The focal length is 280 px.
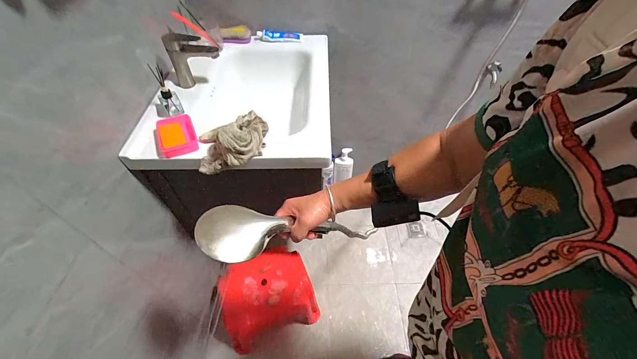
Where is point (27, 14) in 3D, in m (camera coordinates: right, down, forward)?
(-0.443, -0.251, 0.431)

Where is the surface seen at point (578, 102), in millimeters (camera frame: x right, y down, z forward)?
(170, -50, 184)

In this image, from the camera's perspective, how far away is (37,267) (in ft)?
1.417

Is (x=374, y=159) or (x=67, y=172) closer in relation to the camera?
(x=67, y=172)

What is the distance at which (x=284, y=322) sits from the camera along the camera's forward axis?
114.8 cm

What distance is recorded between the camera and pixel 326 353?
1100 mm

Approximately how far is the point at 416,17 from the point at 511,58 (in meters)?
0.399

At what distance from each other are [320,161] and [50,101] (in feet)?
1.561

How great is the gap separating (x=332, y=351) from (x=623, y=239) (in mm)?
1146

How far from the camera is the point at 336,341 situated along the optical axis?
1117 mm

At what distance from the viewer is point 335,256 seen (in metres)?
1.341

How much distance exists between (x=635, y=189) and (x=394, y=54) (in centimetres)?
105.1

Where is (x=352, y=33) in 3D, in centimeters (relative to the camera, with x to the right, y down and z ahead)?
(12.2, -52.9, 102.8)

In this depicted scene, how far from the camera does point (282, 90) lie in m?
1.135

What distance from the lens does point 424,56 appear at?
3.541ft

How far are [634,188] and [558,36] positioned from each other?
14.5cm

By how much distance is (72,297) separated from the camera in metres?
0.484

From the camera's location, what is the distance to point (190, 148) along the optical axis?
2.080 feet

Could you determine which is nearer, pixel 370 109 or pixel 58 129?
pixel 58 129

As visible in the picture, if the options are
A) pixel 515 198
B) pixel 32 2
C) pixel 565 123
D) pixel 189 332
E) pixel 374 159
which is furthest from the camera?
pixel 374 159

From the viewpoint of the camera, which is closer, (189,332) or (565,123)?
(565,123)

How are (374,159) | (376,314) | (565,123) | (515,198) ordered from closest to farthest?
(565,123)
(515,198)
(376,314)
(374,159)

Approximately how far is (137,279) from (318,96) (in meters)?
0.725
